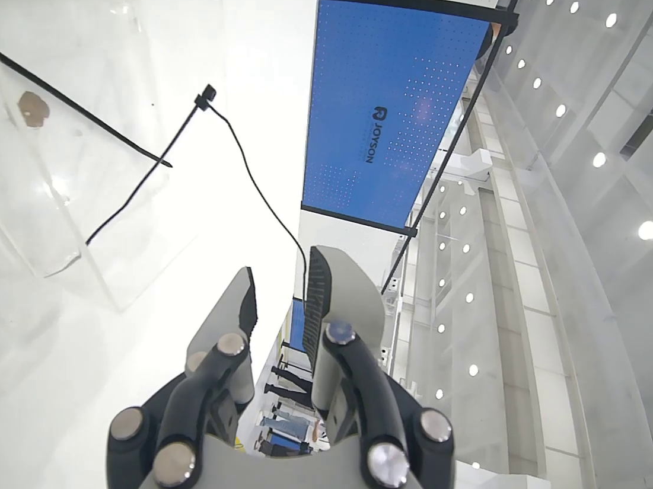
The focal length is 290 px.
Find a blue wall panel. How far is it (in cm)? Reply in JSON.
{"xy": [392, 115], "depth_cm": 178.5}
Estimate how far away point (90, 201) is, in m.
0.129
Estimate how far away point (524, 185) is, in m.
4.358
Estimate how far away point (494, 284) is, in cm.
468.6
